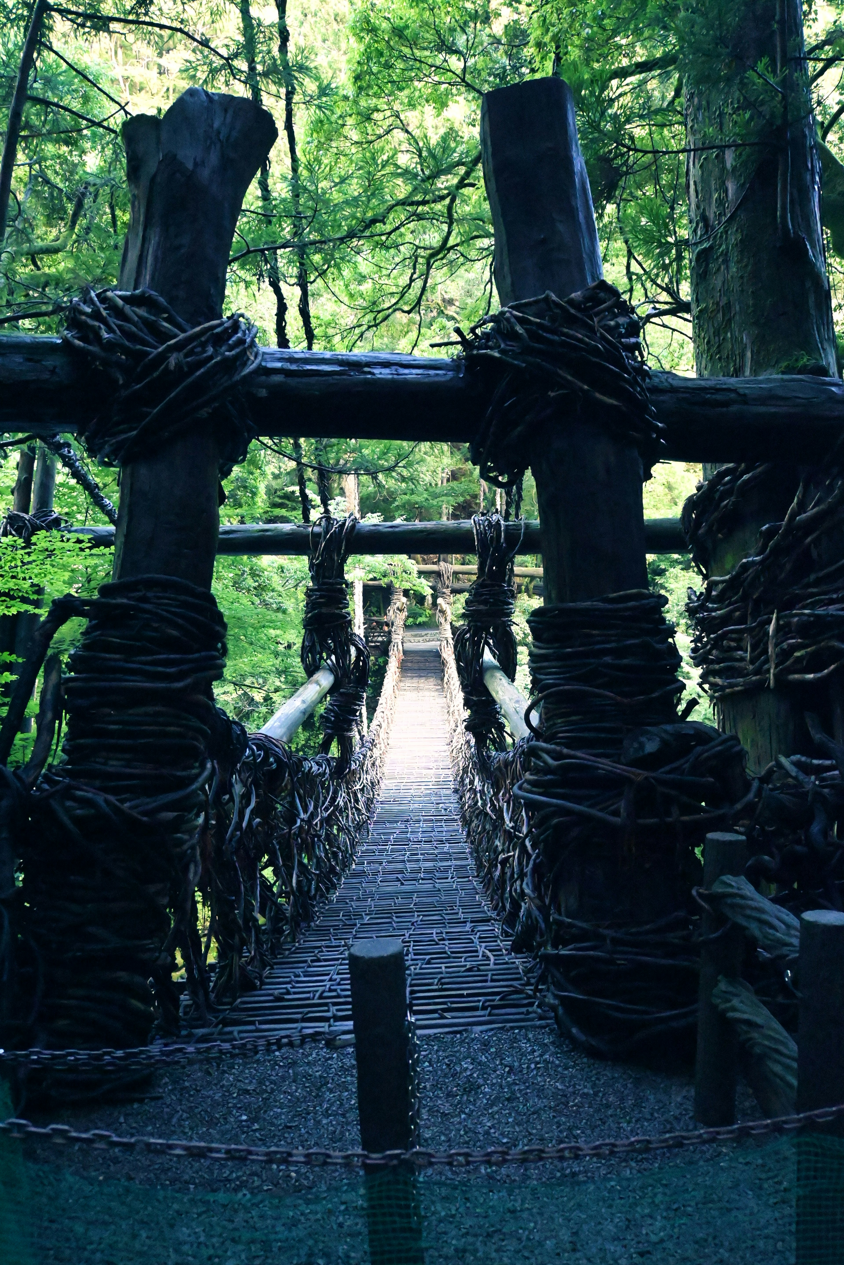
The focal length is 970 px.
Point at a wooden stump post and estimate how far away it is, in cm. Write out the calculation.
Pixel: (190, 277)
Edges: (163, 573), (197, 87)
Size in the image = sqrt((197 - 163)^2 + (573 - 87)^2) = 487 px
Actual size: about 187.6 cm
Depth = focal length * actual size / size in the image = 970 * 187.6 / 487 = 373.7 cm
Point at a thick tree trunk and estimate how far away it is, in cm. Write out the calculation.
Pixel: (570, 445)
Edges: (532, 85), (633, 920)
Size in the image = sqrt((633 - 532)^2 + (920 - 85)^2) = 841 px
Actual size: about 322.3 cm
Depth = focal length * actual size / size in the image = 970 * 322.3 / 841 = 371.7 cm
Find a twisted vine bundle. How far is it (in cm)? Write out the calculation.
Pixel: (600, 821)
Edges: (585, 605), (619, 1056)
Size in the image = sqrt((619 - 585)^2 + (1056 - 605)^2) = 452 px
Actual size: about 158.9 cm
Depth = focal length * actual size / size in the image = 970 * 158.9 / 452 = 341.0 cm
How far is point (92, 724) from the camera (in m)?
3.30
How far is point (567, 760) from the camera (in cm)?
341.7
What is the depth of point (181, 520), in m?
3.57
